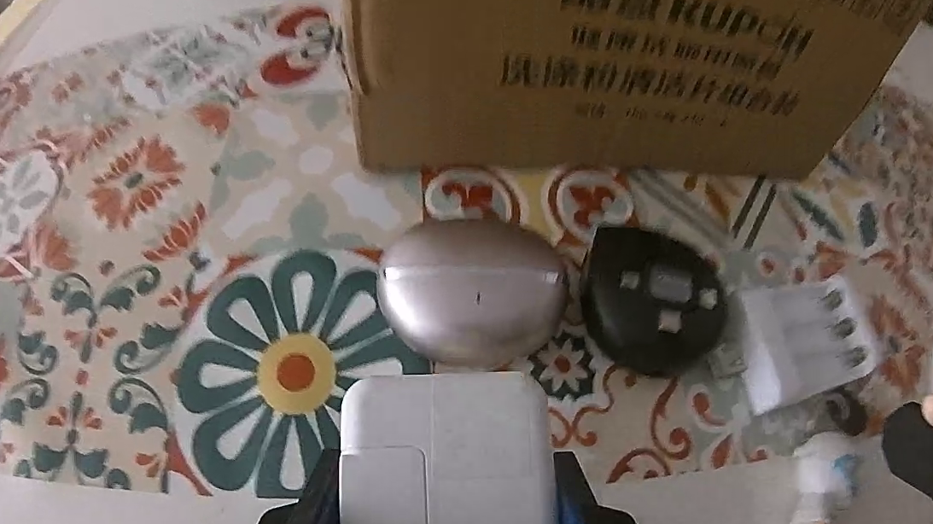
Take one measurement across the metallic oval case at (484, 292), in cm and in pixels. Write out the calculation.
True size: about 6.1 cm
Edges: (377, 292), (568, 292)
Size in the image = 568 - 377 = 191 px
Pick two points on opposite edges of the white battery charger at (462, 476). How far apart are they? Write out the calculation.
True size: about 4.1 cm
Edges: (339, 482), (553, 473)
Size in the image = sqrt((553 - 339)^2 + (482 - 473)^2) = 214 px
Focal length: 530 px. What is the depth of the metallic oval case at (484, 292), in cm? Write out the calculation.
Distance = focal length * true size / size in the image = 530 * 6.1 / 191 = 16.9 cm
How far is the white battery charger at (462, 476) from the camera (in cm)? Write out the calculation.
Distance = focal length * true size / size in the image = 530 * 4.1 / 214 = 10.2 cm
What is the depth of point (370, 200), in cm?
20.6
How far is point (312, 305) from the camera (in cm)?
18.4
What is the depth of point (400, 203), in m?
0.205
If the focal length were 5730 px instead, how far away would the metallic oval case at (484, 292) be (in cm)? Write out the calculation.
Distance = focal length * true size / size in the image = 5730 * 6.1 / 191 = 183.0 cm
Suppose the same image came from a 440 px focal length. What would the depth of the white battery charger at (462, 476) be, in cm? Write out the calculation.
Distance = focal length * true size / size in the image = 440 * 4.1 / 214 = 8.4 cm
